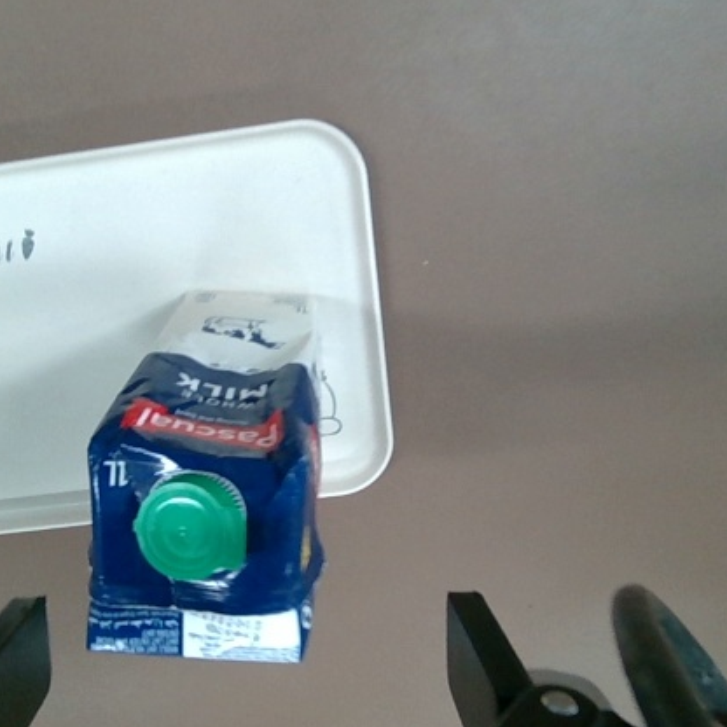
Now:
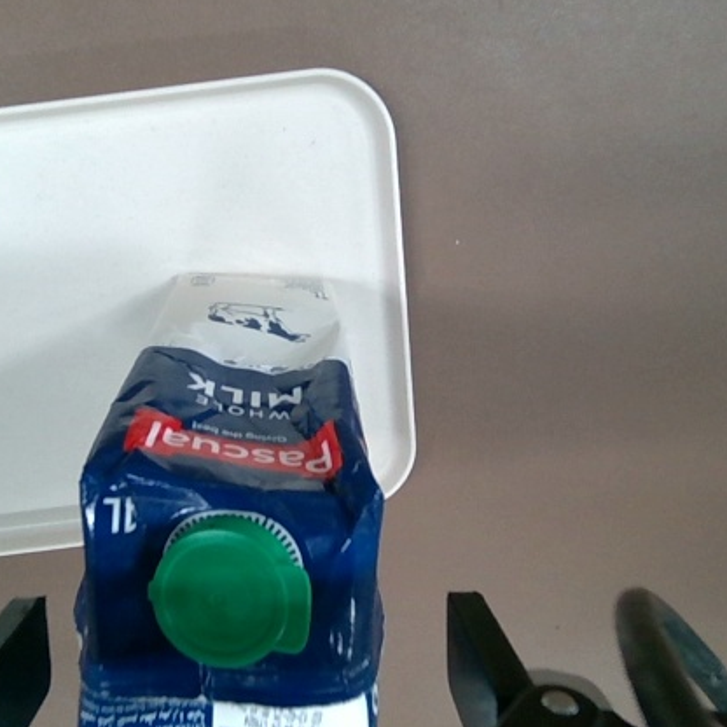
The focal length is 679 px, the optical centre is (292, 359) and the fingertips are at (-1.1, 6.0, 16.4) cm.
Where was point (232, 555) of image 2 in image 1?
[192, 502]
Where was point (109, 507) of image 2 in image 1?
[107, 467]
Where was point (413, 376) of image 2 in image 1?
[388, 379]
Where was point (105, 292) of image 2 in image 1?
[126, 307]
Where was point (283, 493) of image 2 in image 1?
[233, 459]
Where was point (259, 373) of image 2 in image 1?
[237, 373]
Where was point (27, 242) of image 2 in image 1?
[62, 266]
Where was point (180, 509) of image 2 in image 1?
[159, 470]
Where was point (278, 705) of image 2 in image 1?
[229, 614]
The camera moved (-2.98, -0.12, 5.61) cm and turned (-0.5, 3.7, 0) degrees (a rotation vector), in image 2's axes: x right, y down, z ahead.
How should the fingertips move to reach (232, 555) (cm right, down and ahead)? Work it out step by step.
Same point in image 1: (192, 502)
Lens distortion: small
Without the rotation = (192, 502) rotated by (0.5, -3.7, 0) degrees = (147, 497)
Parallax in x = 147 − 232 = -85 px
Pixels from centre = 147 − 292 = -145 px
Depth = (focal length × move right − pixels from centre × move ahead) / parallax = (679 × (-2.98) − (-145) × 5.61) / (-85) = (-2023.42 − (-813.45)) / (-85) = -1209.97 / (-85) = 14.2 cm
Right of the camera = (x − centre x) × depth / focal length = (232 − 292) × 14.2 / 679 = -1.3 cm
Down from the camera = (y − centre y) × depth / focal length = (555 − 359) × 14.2 / 679 = 4.1 cm
From the fingertips = (right, down, depth) − fingertips = (-1.3, 4.1, 14.2) − (-1.1, 6.0, 16.4) = (-0.2, -1.9, -2.2) cm
Between the fingers? no
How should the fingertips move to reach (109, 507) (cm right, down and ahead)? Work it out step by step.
Same point in image 1: (107, 467)
Lens distortion: small
Without the rotation = (107, 467) rotated by (0.5, -3.7, 0) degrees = (59, 463)
Parallax in x = 59 − 109 = -50 px
Pixels from centre = 59 − 292 = -233 px
Depth = (focal length × move right − pixels from centre × move ahead) / parallax = (679 × (-2.98) − (-233) × 5.61) / (-50) = (-2023.42 − (-1307.13)) / (-50) = -716.29 / (-50) = 14.3 cm
Right of the camera = (x − centre x) × depth / focal length = (109 − 292) × 14.3 / 679 = -3.9 cm
Down from the camera = (y − centre y) × depth / focal length = (507 − 359) × 14.3 / 679 = 3.1 cm
From the fingertips = (right, down, depth) − fingertips = (-3.9, 3.1, 14.3) − (-1.1, 6.0, 16.4) = (-2.8, -2.9, -2.1) cm
Between the fingers? no
